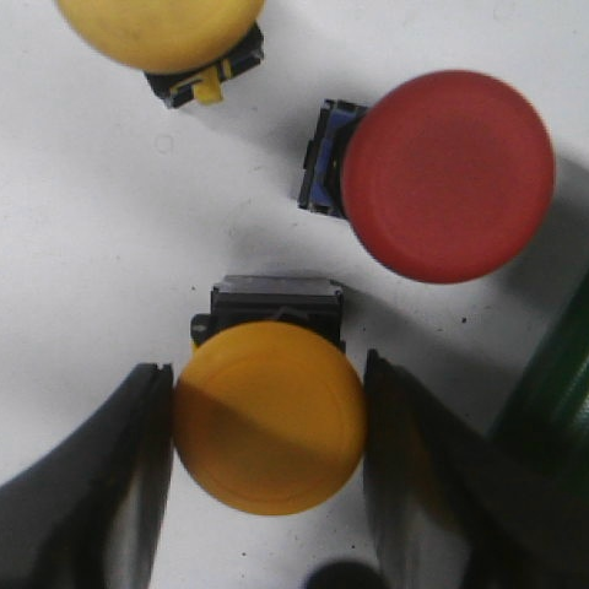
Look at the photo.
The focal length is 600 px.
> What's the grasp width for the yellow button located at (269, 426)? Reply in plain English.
The real-world width of the yellow button located at (269, 426) is close to 3.8 centimeters.
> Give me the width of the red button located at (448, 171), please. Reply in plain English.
Measured across, the red button located at (448, 171) comes to 3.7 centimeters.
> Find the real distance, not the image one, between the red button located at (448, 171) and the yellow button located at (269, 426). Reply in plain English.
A string stretched from the red button located at (448, 171) to the yellow button located at (269, 426) would measure 5.8 centimeters.
